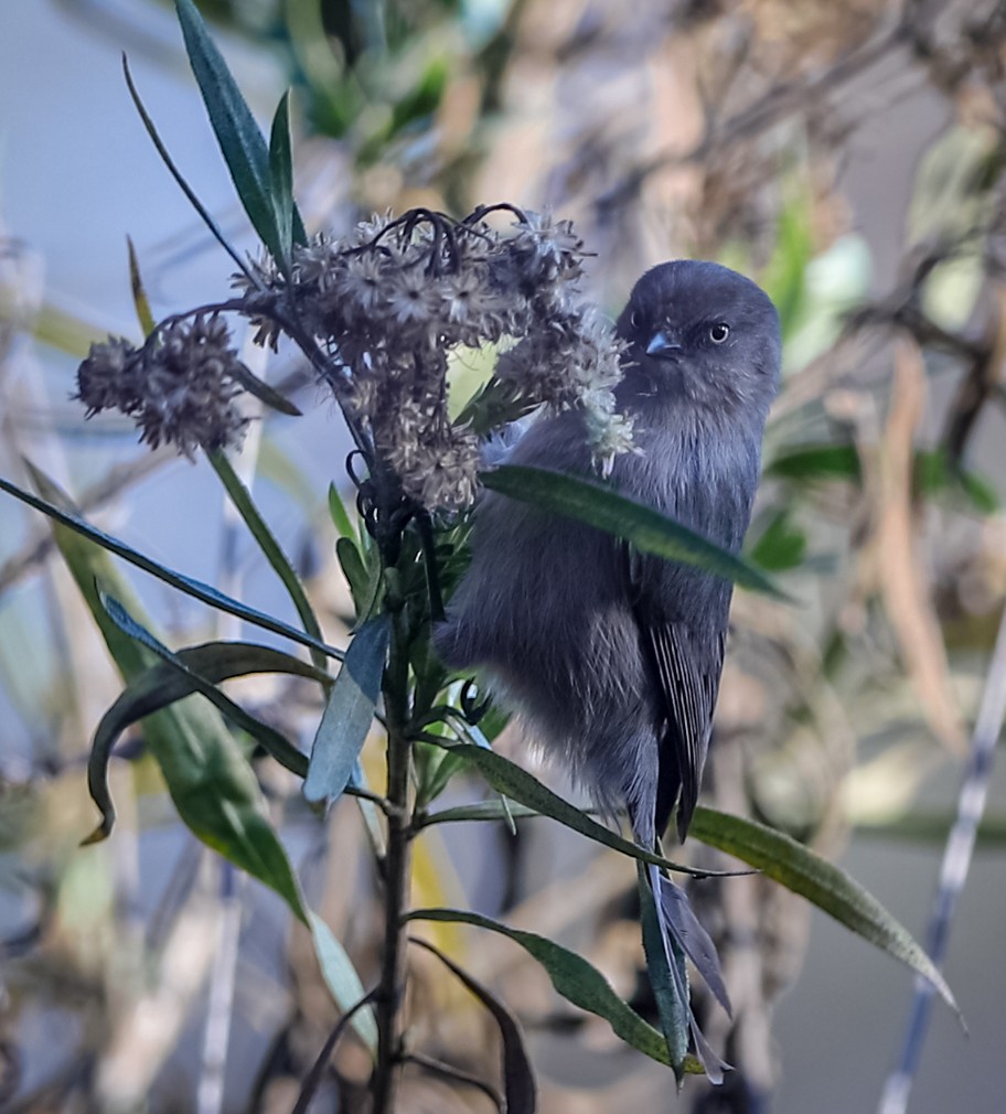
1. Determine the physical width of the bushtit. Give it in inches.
About 1.3 inches
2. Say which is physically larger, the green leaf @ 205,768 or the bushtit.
The bushtit
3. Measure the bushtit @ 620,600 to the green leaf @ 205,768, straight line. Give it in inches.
About 2.2 inches
